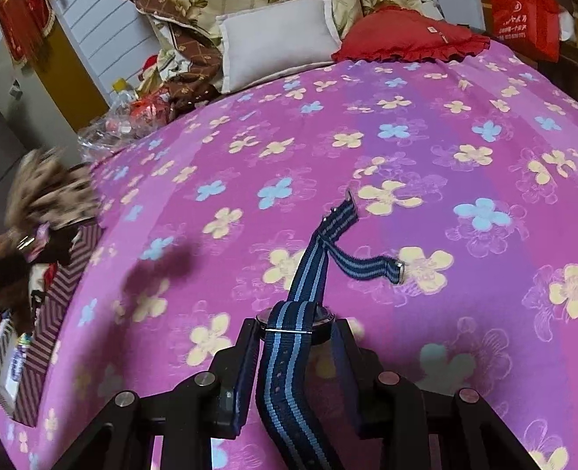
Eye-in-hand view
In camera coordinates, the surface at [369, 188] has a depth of 8.8 inches.
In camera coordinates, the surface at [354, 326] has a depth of 5.9 inches.
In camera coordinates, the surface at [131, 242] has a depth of 12.1 inches.
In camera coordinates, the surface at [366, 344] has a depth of 5.5 inches.
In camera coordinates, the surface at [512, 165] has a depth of 7.2 inches.
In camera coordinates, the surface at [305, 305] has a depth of 5.2 inches.
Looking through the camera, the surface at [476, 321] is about 4.8 inches away.
